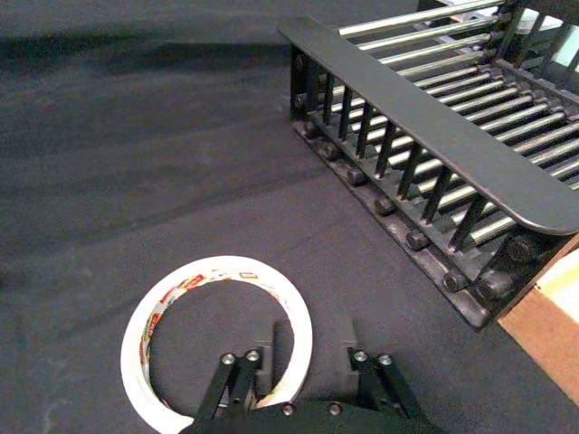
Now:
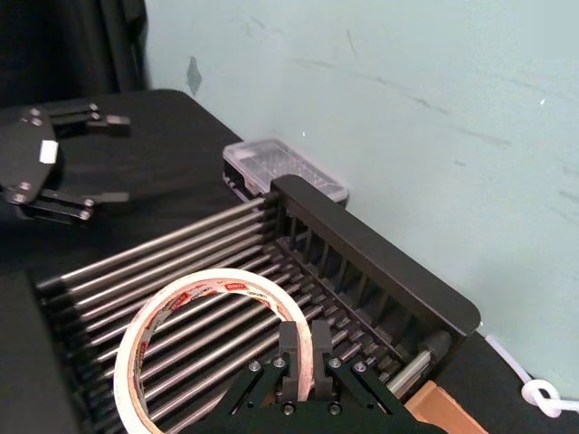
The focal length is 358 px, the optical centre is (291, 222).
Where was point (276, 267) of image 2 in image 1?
[495, 84]
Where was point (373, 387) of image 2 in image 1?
on the gripper
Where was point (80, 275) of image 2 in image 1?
[347, 35]
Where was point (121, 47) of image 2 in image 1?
out of view
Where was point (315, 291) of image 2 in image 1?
[551, 102]
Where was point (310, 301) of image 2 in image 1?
[546, 110]
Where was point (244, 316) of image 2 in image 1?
[479, 113]
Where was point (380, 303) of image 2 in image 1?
out of view
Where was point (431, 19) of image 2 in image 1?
out of view
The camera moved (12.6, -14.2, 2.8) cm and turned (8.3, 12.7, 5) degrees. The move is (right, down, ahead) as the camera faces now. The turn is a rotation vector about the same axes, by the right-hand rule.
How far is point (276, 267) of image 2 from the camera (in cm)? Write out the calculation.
In image 1: (495, 84)
Lens distortion: small
Corrected for the turn = (495, 84) rotated by (-8.3, -12.7, -5) degrees = (385, 138)
Shift in y = 138 - 267 = -129 px
Pixels from centre = 138 - 222 = -84 px
Depth = (focal length * move down - pixels from centre * move ahead) / shift = (358 * (-14.2) - (-84) * 2.8) / (-129) = (-5083.6 - (-235.2)) / (-129) = -4848.4 / (-129) = 37.6 cm
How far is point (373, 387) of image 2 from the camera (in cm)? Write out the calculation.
In image 1: it moves with the camera, so can't triangulate
Depth by eye ≈ 14.2 cm
